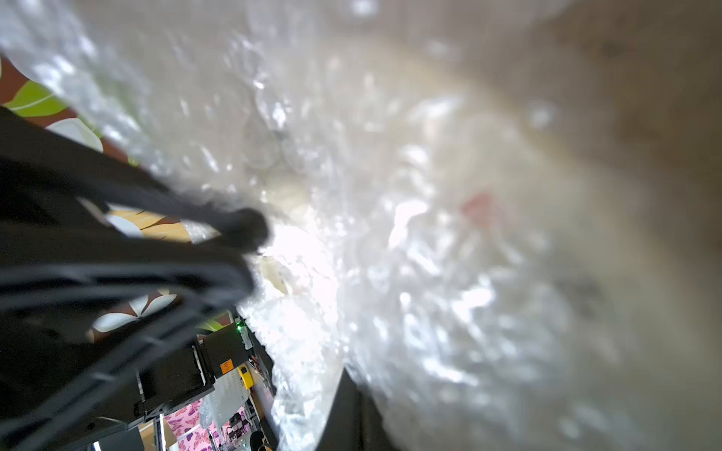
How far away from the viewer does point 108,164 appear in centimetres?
6.6

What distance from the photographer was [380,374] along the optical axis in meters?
0.067

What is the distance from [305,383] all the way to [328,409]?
0.59 inches

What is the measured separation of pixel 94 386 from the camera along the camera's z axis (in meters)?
0.067

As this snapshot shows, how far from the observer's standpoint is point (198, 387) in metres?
0.362

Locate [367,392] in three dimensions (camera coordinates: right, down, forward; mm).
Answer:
(3, 44, 71)

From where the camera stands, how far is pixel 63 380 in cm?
6.5

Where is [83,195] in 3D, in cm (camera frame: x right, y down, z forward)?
(-7.0, -0.7, 6.4)

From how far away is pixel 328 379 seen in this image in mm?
106

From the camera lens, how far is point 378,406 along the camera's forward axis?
0.067 metres

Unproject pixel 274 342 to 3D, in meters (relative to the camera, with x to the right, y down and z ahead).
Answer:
(-0.043, 0.056, 0.130)

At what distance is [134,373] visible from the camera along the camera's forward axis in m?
0.070

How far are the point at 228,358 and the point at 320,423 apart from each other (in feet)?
1.163

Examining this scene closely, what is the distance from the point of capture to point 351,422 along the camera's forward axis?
64 mm
